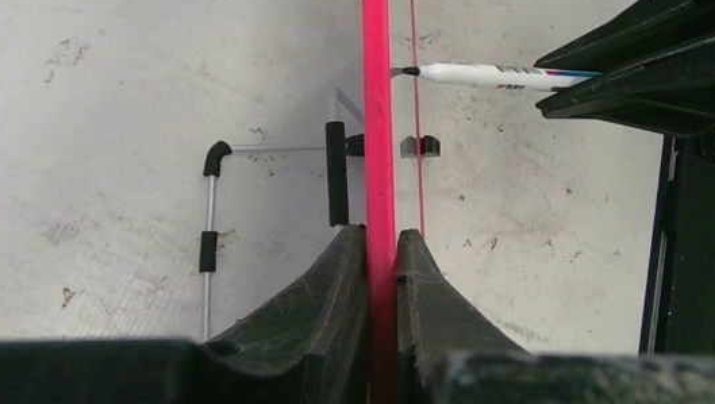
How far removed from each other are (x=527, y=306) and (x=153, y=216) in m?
0.285

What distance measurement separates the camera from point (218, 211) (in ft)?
1.313

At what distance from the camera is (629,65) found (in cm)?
23.9

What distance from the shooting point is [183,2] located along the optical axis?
16.92 inches

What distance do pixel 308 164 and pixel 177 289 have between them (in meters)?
0.123

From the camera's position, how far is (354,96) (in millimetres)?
456

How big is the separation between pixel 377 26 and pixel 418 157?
1.102ft

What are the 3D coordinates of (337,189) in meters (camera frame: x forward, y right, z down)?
(0.429, -0.014, -0.009)

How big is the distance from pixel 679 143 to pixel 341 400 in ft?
1.942

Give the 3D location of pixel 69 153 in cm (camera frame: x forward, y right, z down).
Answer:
(37.9, -18.0, -3.1)

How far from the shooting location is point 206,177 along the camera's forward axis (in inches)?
15.87

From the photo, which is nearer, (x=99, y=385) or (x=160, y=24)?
(x=99, y=385)

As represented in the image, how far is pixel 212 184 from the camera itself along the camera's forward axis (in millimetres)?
402

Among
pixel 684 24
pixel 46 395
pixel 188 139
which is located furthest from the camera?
pixel 188 139

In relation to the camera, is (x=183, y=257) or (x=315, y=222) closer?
(x=183, y=257)

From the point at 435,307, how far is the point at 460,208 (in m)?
0.378

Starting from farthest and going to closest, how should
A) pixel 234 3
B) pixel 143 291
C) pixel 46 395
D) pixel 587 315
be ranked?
pixel 587 315
pixel 234 3
pixel 143 291
pixel 46 395

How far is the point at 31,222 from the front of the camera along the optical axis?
14.29 inches

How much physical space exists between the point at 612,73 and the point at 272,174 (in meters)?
0.247

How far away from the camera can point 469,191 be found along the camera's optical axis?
0.469m

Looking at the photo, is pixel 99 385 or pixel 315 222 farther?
pixel 315 222

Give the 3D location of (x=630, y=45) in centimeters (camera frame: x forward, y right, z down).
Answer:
(24.8, 12.2, -7.0)

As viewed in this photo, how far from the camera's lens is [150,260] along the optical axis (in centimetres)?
37.9
